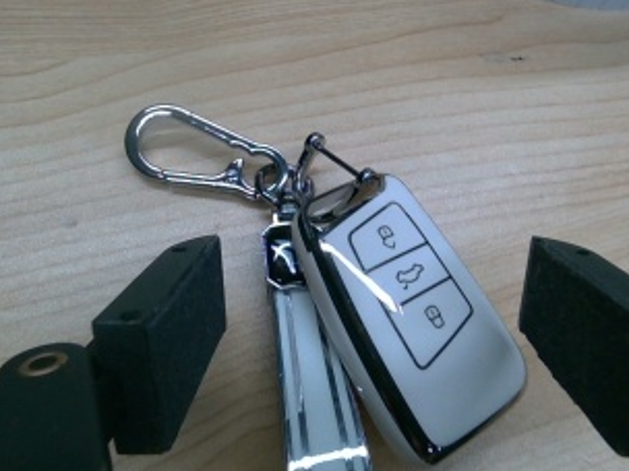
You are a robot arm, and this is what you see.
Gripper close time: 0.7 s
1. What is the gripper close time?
0.7 s
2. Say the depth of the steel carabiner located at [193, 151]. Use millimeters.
About 135mm.
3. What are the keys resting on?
A light wood-grain surface
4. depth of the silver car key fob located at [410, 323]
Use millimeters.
About 98mm.
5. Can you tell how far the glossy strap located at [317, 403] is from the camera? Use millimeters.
About 95mm.
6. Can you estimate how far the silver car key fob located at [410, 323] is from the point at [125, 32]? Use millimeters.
About 130mm.
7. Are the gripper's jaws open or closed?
Open
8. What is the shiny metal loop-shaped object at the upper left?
A carabiner clip
